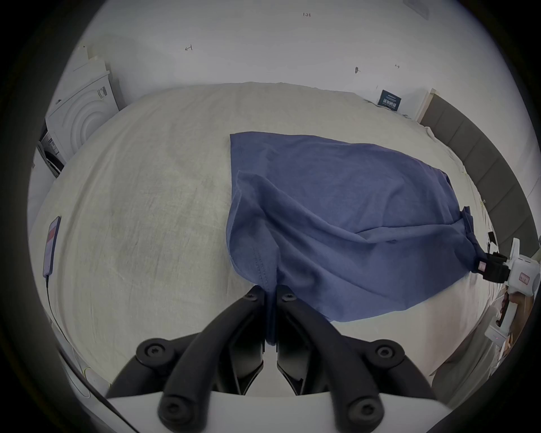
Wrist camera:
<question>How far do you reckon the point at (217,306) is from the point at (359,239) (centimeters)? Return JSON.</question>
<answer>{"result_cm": 18.6}</answer>
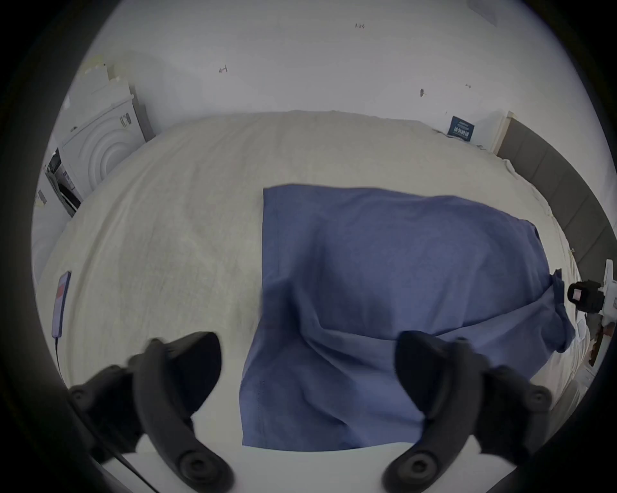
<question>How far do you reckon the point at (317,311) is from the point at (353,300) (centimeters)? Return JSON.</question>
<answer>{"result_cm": 3.9}</answer>
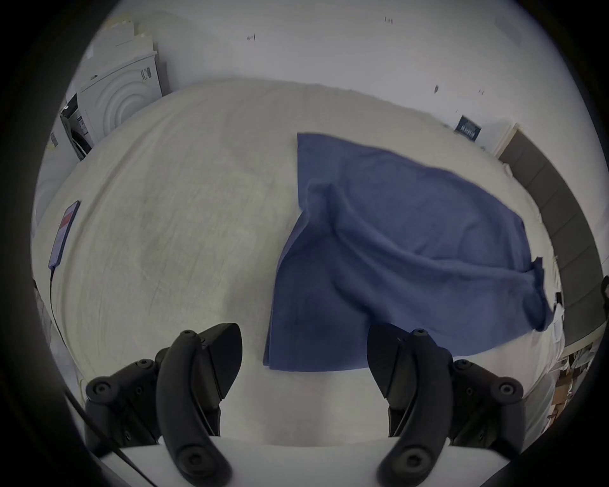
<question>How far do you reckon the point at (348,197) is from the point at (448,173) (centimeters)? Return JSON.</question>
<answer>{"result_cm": 28.0}</answer>
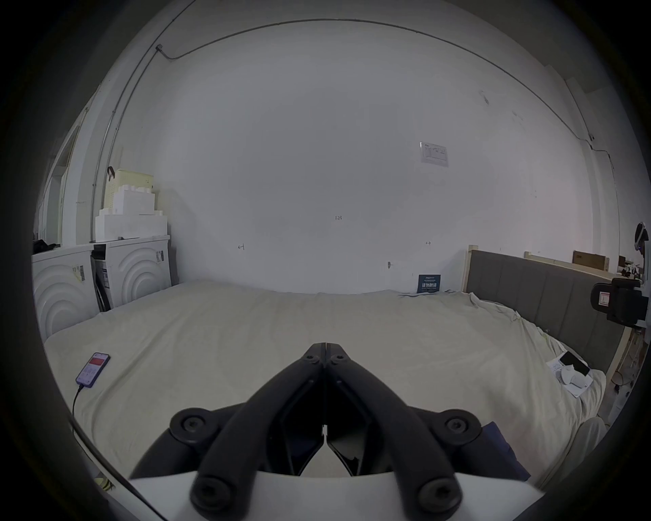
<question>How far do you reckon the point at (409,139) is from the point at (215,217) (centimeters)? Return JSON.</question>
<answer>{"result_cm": 145.5}</answer>
